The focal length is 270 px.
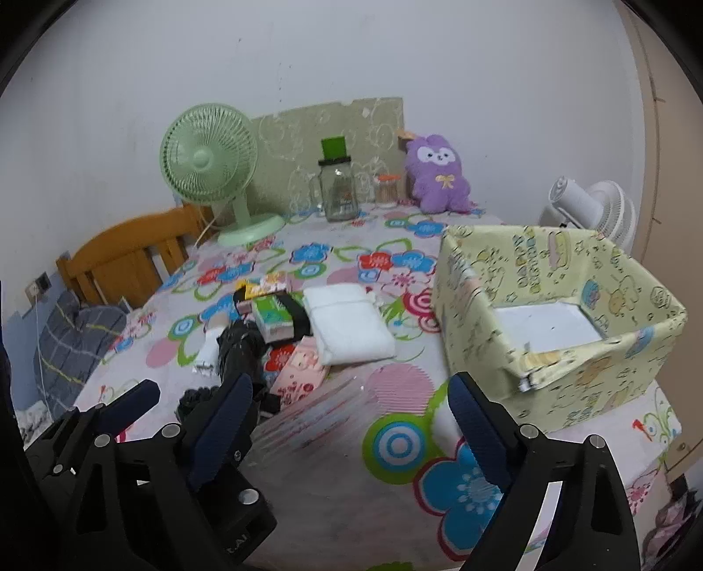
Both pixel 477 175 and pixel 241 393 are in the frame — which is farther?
pixel 477 175

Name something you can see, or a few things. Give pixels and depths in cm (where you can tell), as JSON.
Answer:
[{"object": "yellow fabric box", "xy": [567, 374], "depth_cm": 9.4}, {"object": "flowered tablecloth", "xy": [396, 444], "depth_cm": 17.0}, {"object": "clear packet", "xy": [317, 413]}, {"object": "white fan", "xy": [589, 211]}, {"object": "purple plush", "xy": [437, 174], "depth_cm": 52.7}]

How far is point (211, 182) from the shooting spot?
44.2 centimetres

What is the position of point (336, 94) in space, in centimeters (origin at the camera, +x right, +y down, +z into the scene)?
(-3.2, -51.2, 52.6)

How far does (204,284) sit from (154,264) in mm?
551

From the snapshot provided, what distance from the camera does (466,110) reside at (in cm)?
53.2

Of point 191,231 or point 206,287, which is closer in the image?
point 206,287

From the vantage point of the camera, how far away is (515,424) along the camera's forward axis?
0.230ft

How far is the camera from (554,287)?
227mm

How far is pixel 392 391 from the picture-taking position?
0.690ft

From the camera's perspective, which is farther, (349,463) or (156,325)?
(156,325)

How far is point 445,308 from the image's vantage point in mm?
212

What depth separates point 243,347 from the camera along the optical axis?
22.7cm

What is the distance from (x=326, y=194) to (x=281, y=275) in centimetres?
28.2

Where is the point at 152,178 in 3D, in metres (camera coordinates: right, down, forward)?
(-0.607, -0.378, 0.606)

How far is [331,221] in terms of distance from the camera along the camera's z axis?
584 mm

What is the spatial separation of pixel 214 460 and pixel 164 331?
1.111ft

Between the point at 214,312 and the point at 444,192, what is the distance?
1.644 feet
